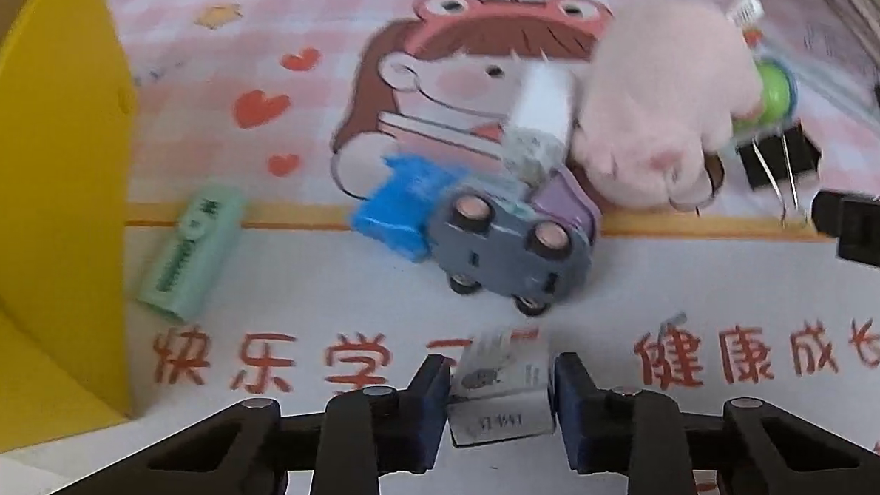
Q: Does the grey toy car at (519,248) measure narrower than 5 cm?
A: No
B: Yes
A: A: No
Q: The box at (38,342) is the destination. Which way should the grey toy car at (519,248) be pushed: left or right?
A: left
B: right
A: A: left
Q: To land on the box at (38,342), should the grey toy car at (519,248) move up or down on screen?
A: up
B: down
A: B: down
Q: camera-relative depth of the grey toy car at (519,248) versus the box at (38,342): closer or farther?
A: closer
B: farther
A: B: farther
